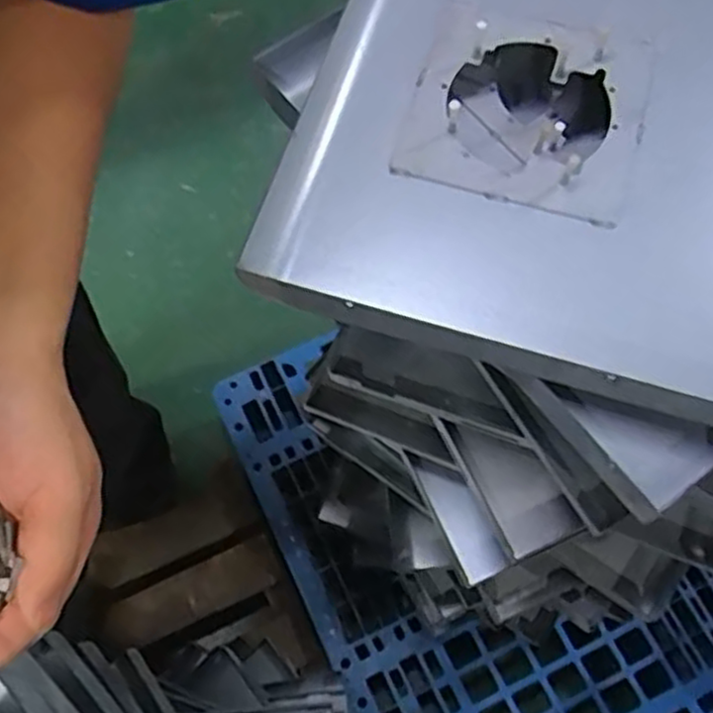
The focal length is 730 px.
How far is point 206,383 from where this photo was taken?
48.34 inches

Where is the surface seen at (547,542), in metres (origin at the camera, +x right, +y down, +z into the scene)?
(0.131, 0.129, 0.497)

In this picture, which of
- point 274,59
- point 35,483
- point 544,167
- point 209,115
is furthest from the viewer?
point 209,115

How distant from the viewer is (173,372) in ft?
4.093

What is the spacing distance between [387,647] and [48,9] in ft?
2.827

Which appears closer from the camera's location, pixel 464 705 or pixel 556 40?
pixel 556 40

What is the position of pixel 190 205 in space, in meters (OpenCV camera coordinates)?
(-0.322, -0.288, 1.433)

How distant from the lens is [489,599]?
56.9 cm

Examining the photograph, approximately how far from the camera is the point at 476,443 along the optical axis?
1.726 ft

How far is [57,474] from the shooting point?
0.972ft

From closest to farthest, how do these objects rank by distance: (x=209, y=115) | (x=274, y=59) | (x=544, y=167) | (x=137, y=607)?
(x=544, y=167), (x=274, y=59), (x=137, y=607), (x=209, y=115)

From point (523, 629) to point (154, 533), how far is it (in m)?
0.551

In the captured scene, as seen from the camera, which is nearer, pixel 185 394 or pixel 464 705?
pixel 464 705

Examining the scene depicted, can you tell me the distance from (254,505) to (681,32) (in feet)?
2.748

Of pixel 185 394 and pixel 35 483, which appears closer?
pixel 35 483

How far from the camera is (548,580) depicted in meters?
0.587

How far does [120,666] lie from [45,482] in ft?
1.130

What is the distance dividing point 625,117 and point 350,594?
0.795 meters

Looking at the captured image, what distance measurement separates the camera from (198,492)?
113.9cm

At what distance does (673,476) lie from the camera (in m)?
0.385

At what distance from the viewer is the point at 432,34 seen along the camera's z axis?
0.455 m

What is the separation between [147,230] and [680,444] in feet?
3.929

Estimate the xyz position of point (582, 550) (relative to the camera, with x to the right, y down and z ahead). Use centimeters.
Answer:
(17.7, 15.3, 56.7)
